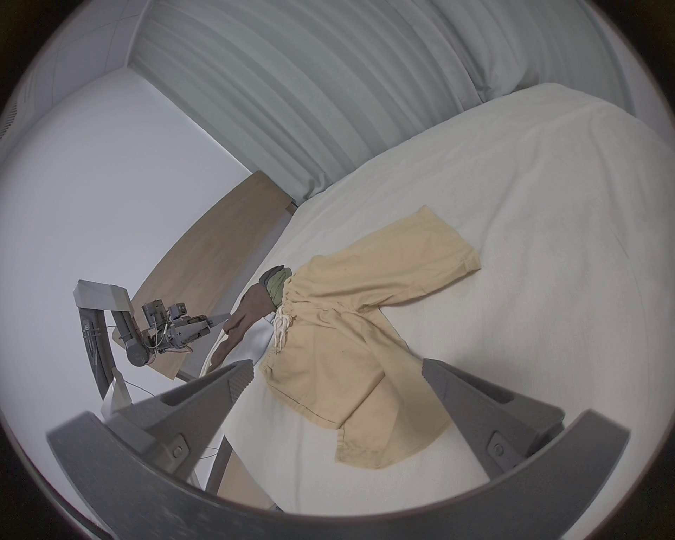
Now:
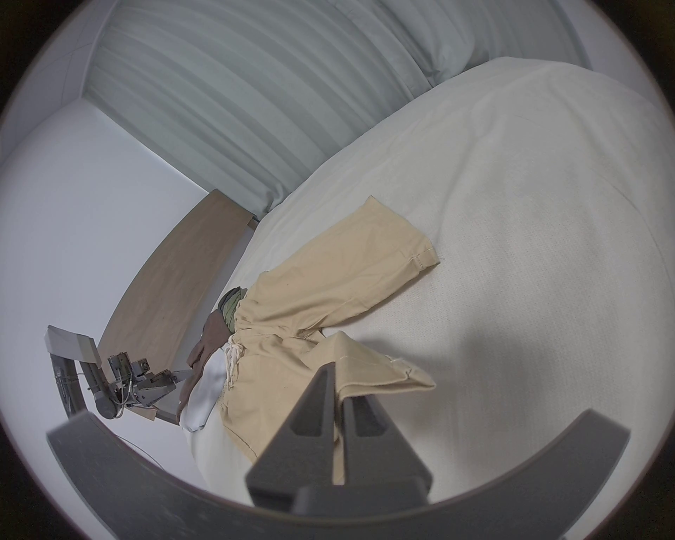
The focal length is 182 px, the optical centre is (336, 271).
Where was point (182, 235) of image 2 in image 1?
[225, 209]
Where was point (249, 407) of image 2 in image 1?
[299, 369]
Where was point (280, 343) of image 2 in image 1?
[339, 316]
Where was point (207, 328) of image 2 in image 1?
[248, 299]
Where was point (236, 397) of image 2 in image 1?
[283, 361]
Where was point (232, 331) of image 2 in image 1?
[277, 304]
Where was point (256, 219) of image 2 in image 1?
[295, 204]
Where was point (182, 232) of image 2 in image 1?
[224, 207]
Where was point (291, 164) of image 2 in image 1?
[337, 156]
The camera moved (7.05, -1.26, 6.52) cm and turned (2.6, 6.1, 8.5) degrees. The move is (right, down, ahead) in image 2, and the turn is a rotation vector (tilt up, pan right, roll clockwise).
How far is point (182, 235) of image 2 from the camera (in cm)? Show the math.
In image 1: (225, 209)
Lens distortion: too large to triangulate
Depth by eye ≈ 92.8 cm
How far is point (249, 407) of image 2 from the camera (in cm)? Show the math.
In image 1: (299, 369)
Lens distortion: too large to triangulate
Depth by eye ≈ 24.5 cm
